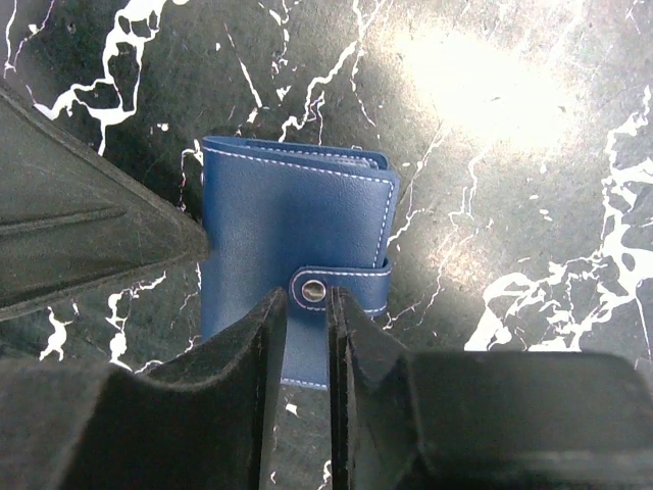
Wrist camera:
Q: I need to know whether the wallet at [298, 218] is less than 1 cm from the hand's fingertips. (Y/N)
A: N
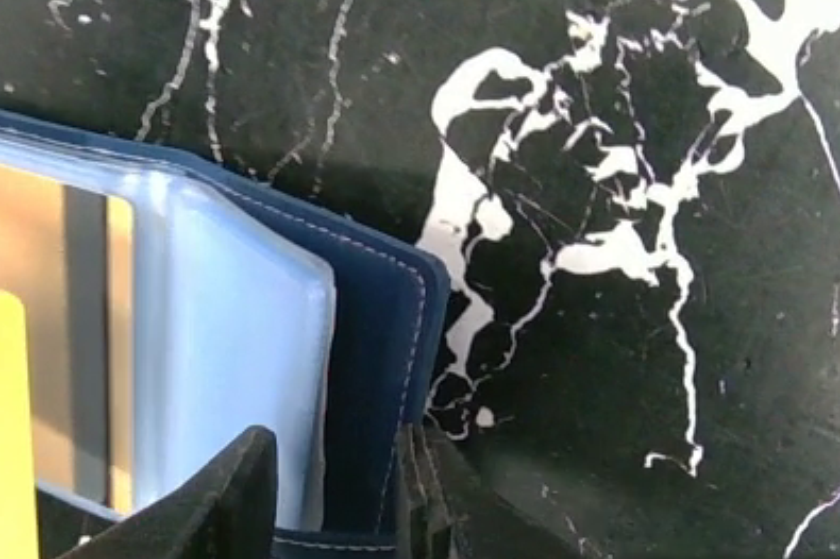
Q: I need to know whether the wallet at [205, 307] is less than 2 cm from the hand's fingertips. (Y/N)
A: N
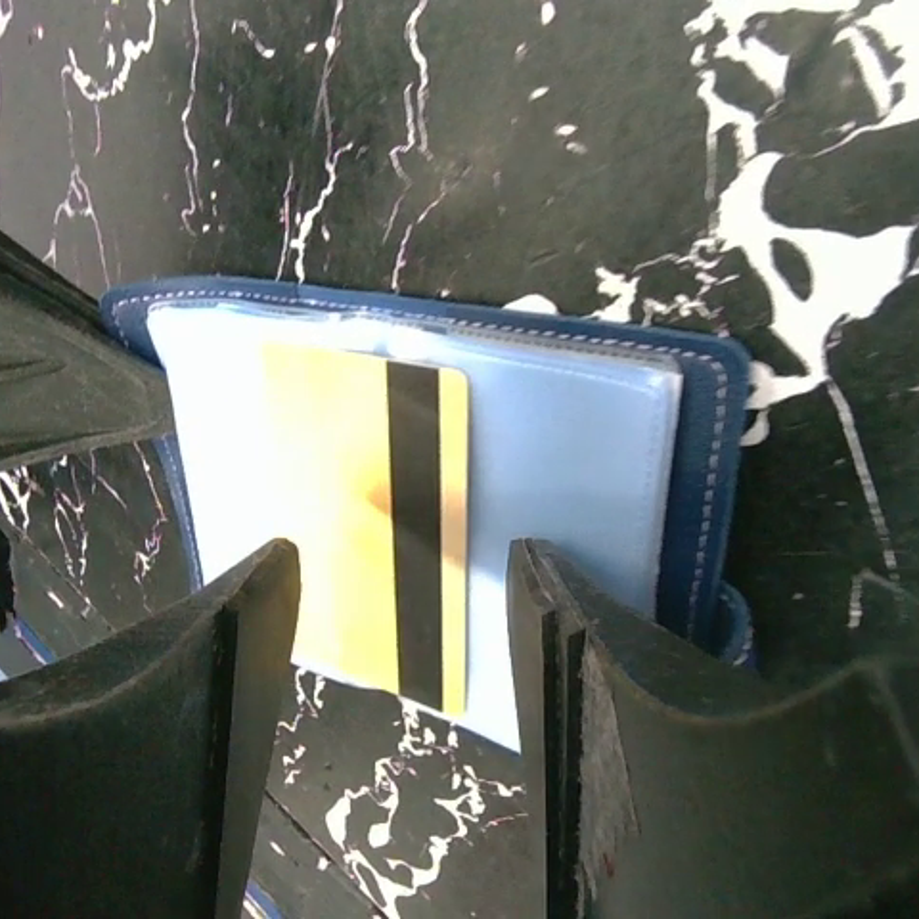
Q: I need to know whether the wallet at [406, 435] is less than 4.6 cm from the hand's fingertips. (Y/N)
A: Y
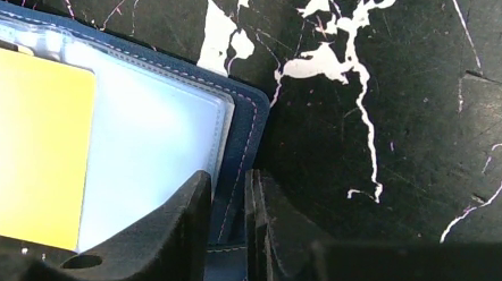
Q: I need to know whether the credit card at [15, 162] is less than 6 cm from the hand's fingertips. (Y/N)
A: N
